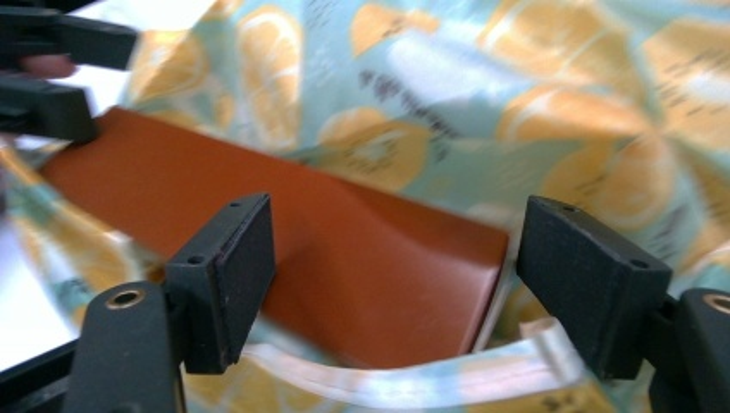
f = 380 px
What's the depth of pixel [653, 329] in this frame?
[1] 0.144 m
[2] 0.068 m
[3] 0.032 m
2
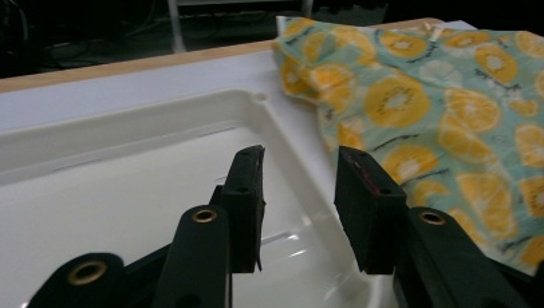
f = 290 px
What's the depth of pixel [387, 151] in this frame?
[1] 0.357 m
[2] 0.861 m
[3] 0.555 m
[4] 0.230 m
4
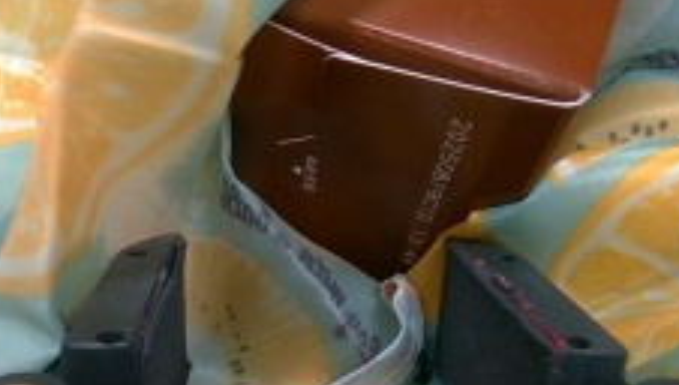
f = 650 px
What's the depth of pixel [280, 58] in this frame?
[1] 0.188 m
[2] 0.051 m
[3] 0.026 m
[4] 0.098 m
4
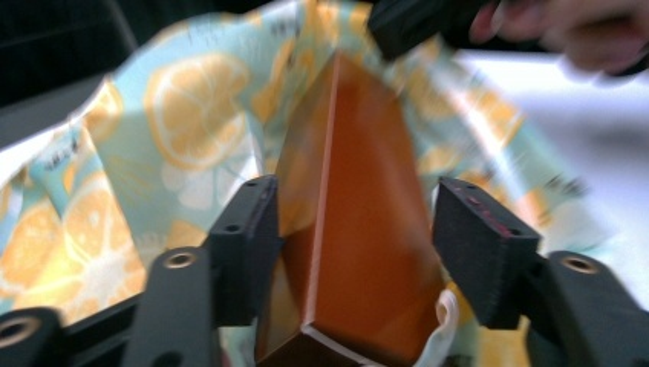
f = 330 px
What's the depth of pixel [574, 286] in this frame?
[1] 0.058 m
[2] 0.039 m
1
